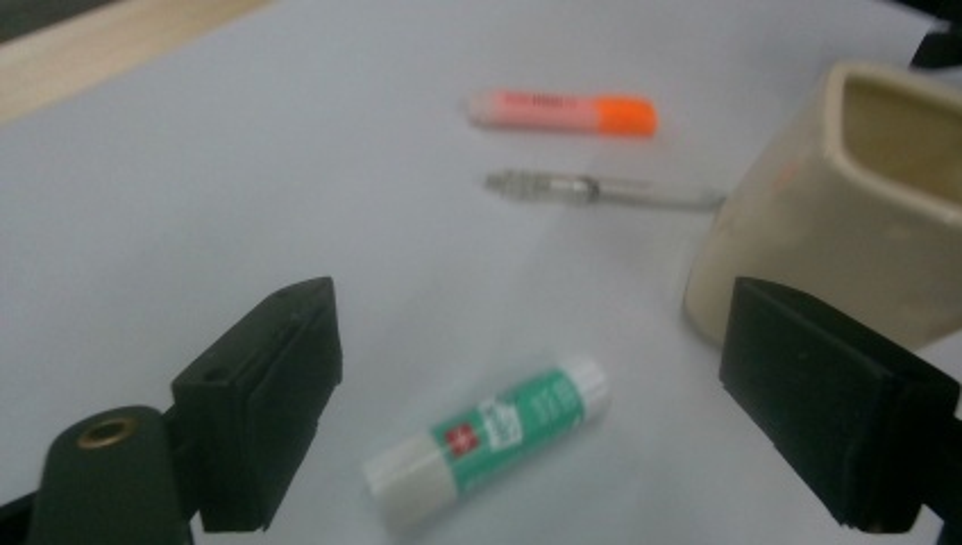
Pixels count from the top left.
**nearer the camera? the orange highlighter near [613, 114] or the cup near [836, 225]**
the cup

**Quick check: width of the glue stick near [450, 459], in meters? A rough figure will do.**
0.02 m

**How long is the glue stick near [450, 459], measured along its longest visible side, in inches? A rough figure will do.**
4 in

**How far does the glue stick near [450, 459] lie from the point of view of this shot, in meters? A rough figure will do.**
0.17 m

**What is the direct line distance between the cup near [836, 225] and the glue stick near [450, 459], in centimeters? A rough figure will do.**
15 cm

